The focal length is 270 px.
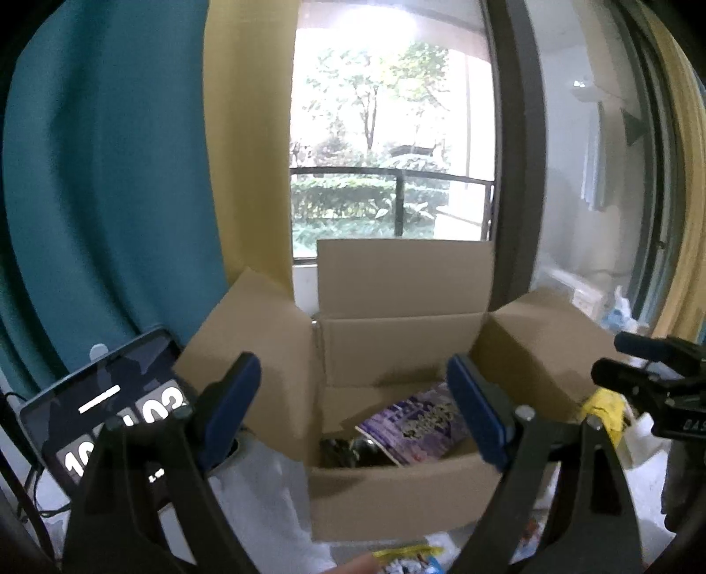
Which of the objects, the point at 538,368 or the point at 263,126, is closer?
the point at 263,126

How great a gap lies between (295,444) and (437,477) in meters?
0.11

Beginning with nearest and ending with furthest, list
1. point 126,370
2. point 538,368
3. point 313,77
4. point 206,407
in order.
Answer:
1. point 206,407
2. point 126,370
3. point 538,368
4. point 313,77

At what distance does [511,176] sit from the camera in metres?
0.34

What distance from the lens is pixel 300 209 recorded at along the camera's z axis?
1672 mm

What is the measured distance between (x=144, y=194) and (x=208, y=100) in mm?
98

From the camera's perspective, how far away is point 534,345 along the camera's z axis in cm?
28.5

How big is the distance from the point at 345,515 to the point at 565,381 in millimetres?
261

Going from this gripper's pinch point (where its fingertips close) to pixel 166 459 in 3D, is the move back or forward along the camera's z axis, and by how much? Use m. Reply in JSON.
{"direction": "back", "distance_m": 0.084}

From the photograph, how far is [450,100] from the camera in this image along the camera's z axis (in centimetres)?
161.4

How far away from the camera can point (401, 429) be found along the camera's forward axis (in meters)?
0.28

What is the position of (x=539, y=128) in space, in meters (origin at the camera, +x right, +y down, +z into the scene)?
(0.287, -0.238, 0.283)

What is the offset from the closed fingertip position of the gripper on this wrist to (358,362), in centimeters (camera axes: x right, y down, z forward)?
(1.2, 8.0, 26.3)

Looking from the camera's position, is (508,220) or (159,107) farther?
(508,220)

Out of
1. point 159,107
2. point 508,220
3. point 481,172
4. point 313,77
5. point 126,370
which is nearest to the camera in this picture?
point 159,107

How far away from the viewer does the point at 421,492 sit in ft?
0.51

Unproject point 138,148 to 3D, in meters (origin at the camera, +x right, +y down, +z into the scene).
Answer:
(-0.170, -0.109, 0.145)

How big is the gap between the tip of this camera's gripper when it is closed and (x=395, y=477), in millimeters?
108

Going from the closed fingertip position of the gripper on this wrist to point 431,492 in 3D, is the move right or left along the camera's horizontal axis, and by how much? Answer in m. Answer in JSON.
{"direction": "right", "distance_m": 0.062}

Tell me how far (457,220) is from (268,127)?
202.3cm

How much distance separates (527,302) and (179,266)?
0.45m

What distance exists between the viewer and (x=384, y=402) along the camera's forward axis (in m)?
0.38

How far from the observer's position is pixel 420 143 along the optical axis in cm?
172.5

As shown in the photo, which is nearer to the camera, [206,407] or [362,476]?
[206,407]

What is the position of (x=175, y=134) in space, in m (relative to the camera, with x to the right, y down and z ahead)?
(-0.134, -0.115, 0.150)

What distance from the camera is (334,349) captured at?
1.255 feet

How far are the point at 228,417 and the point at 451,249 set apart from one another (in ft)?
1.14
